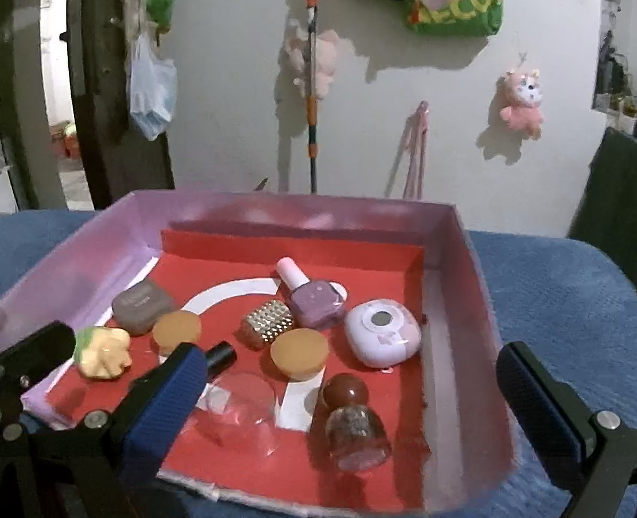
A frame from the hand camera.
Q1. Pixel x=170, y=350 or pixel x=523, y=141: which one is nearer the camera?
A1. pixel x=170, y=350

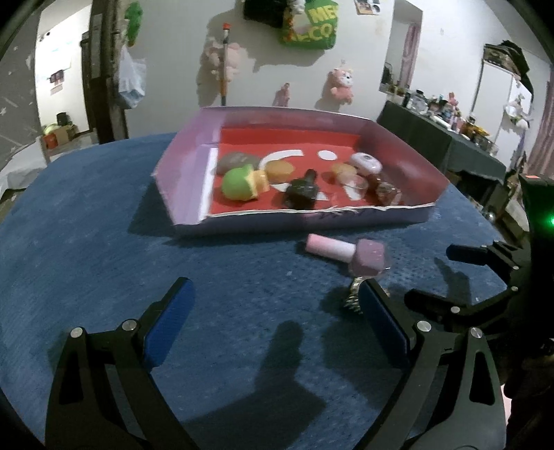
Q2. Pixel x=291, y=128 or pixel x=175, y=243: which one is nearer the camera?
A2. pixel x=175, y=243

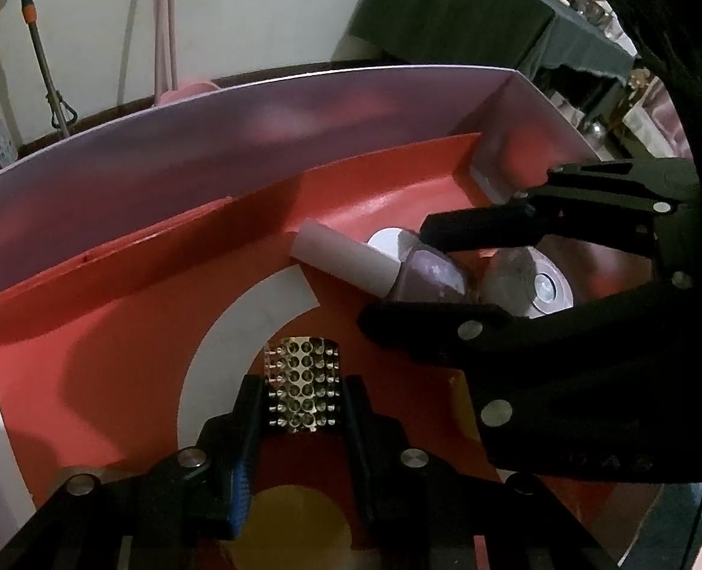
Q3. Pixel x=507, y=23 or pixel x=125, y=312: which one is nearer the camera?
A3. pixel x=125, y=312

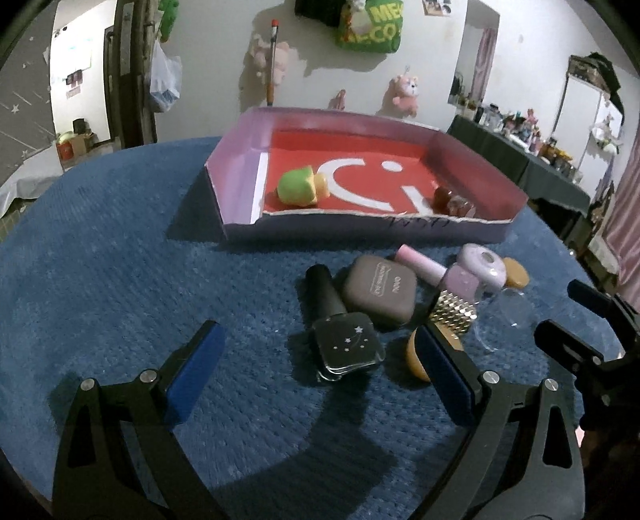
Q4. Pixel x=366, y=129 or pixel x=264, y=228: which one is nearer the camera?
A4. pixel x=264, y=228

